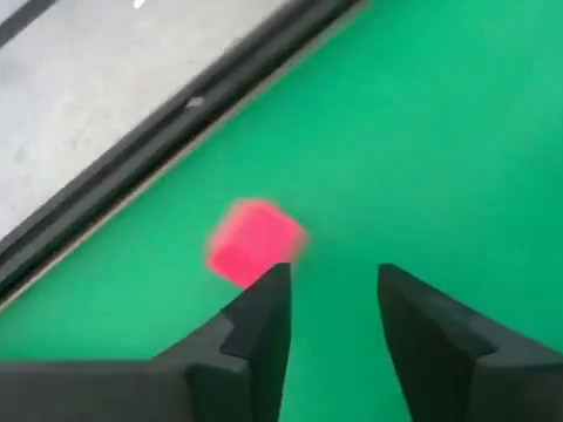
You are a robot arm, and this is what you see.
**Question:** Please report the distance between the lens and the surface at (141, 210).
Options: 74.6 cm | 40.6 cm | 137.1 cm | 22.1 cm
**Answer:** 22.1 cm

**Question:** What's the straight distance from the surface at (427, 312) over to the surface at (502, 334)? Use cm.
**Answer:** 1.4 cm.

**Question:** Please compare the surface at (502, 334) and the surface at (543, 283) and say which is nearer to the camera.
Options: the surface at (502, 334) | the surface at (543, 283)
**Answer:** the surface at (502, 334)

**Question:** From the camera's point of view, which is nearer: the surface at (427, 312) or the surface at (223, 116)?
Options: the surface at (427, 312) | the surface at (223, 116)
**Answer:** the surface at (427, 312)

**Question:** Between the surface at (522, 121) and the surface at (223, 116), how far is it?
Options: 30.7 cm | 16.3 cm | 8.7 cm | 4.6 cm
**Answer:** 16.3 cm

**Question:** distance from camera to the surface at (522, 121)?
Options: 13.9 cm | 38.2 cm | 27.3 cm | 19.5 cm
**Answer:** 19.5 cm

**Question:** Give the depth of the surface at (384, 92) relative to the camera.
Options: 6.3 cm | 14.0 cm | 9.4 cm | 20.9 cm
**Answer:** 20.9 cm

